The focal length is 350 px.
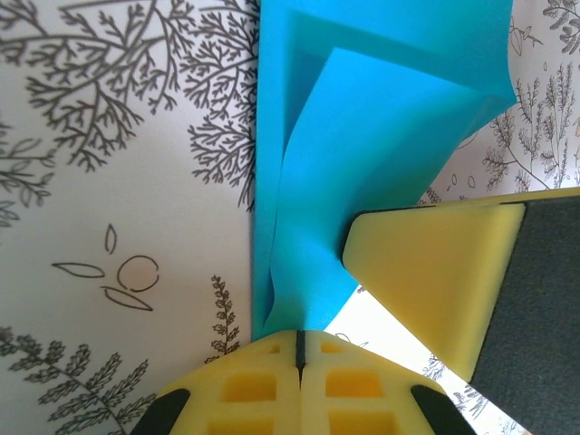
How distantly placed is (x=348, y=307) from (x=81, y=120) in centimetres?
8.3

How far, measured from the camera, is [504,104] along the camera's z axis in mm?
129

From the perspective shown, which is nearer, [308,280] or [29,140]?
[29,140]

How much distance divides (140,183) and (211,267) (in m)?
0.023

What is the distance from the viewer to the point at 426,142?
0.107 m

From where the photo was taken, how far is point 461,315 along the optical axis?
66 millimetres

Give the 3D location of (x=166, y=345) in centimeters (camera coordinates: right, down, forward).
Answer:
(-2.6, 2.6, 7.2)

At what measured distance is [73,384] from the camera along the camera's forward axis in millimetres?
63

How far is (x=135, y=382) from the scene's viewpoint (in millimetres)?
70

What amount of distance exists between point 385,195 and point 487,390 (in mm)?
54

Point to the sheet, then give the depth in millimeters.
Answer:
[362,135], 89 millimeters

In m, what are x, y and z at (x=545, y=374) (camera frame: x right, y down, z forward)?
(0.043, 0.026, 0.059)

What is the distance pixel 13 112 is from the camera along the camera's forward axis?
0.049 meters

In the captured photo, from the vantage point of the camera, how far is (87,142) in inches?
2.17

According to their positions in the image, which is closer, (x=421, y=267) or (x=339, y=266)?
(x=421, y=267)

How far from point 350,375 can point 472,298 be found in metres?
0.028

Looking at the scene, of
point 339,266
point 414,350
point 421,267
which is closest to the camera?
point 421,267

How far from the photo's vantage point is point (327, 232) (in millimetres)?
91
